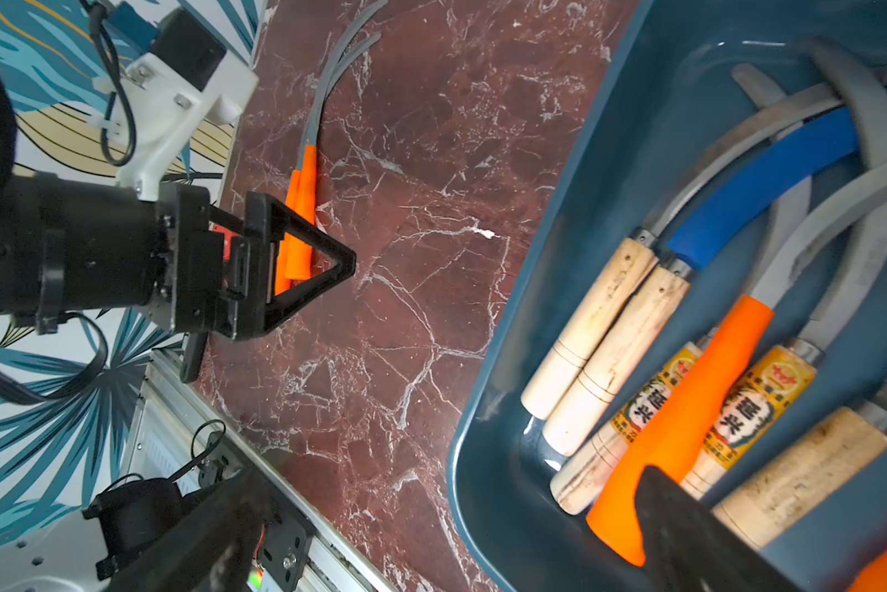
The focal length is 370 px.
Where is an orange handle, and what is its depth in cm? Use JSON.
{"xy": [667, 447], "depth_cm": 19.8}
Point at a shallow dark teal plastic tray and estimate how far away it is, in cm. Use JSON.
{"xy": [733, 3], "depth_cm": 20.9}
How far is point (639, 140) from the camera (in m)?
0.246
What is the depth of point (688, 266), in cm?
22.2
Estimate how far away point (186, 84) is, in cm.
18.8
